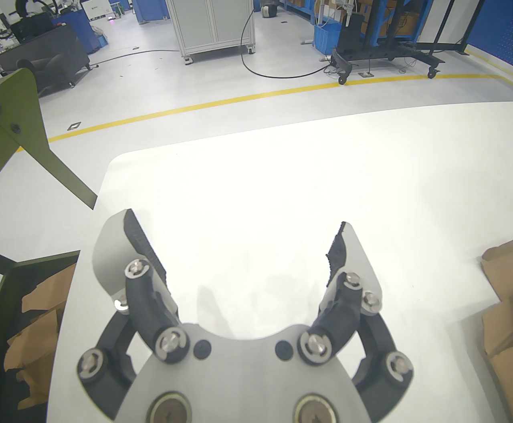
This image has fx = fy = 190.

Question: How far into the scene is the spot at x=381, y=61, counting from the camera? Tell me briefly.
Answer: Approximately 6.3 ft.

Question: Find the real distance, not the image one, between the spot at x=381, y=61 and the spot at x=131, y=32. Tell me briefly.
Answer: Best guess: 16.3 ft.

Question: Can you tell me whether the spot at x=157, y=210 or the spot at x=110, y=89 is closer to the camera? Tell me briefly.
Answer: The spot at x=157, y=210, I think.

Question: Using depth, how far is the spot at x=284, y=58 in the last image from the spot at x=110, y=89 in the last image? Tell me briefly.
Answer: Looks like 7.0 ft.

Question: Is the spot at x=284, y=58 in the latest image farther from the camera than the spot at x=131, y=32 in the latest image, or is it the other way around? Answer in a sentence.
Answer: The spot at x=131, y=32 in the latest image is deeper.

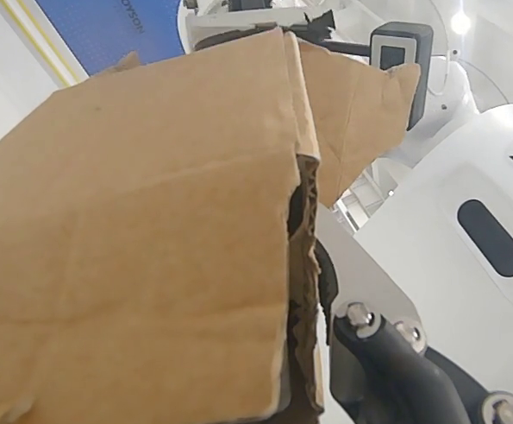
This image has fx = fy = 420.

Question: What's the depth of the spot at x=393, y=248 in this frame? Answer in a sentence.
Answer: I'd say 1.1 ft.

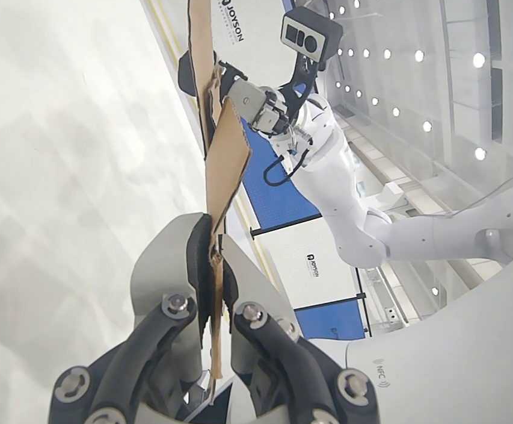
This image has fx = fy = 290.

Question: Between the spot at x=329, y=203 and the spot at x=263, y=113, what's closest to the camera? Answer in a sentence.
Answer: That's the spot at x=263, y=113.

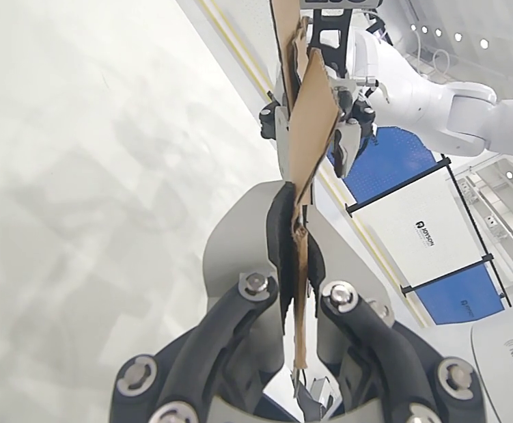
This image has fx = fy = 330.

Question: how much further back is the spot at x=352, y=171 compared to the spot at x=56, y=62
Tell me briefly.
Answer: About 9.8 ft further away.

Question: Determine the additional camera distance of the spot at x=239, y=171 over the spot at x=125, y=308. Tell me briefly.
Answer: By about 0.9 ft.

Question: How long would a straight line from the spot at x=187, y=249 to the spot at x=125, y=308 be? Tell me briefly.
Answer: Around 0.3 ft, point to point.

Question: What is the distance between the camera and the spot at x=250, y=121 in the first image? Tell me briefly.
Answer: Approximately 4.9 ft.

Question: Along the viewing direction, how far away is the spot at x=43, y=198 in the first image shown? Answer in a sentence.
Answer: The camera is 4.2 ft from the spot at x=43, y=198 in the first image shown.

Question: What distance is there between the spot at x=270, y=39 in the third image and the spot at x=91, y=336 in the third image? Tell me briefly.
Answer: approx 9.5 ft

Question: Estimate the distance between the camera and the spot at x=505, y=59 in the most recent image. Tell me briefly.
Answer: Maybe 18.0 ft.

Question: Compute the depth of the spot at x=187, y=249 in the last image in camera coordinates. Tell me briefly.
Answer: Depth: 1.1 ft.

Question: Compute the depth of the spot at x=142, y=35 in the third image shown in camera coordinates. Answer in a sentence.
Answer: It's roughly 1.7 ft from the lens.

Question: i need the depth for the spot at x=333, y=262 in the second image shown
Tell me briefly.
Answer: Depth: 0.3 ft.

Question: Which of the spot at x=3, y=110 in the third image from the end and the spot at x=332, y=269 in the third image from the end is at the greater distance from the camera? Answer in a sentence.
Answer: It would be the spot at x=3, y=110 in the third image from the end.

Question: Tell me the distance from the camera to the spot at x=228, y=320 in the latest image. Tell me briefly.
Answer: 0.3 ft.

